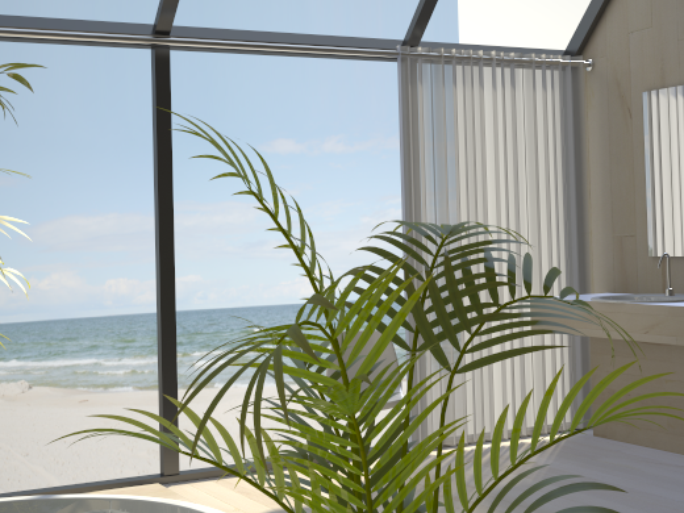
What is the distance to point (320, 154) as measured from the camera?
16.4m

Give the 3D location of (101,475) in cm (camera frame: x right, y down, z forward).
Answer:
(-320, 291, 1568)

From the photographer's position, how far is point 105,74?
15.6 meters

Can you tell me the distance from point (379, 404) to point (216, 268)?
48.1 ft

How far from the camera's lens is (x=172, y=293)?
5.50 m

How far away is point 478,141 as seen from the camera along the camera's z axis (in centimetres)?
619

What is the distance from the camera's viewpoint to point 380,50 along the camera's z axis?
587 centimetres

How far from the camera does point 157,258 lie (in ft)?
18.0

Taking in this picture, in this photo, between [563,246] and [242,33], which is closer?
[242,33]

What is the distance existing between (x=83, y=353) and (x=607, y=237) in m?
10.4

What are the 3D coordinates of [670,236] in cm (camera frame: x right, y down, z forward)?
(169, -11, 600)

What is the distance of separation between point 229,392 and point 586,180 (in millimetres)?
10349

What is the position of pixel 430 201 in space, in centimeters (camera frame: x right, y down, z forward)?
(46, -28, 604)

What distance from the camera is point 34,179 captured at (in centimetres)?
1533

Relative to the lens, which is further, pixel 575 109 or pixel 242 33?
pixel 575 109

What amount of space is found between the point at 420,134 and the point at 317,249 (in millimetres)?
10442

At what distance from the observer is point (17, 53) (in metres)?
15.2

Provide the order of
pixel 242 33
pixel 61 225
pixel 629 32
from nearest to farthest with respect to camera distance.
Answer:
1. pixel 242 33
2. pixel 629 32
3. pixel 61 225

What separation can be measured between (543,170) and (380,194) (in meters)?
10.2

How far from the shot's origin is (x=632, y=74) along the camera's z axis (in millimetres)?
6233

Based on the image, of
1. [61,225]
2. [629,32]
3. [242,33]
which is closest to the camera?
[242,33]

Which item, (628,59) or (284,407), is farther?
(628,59)

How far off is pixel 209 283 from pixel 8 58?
4.02 meters
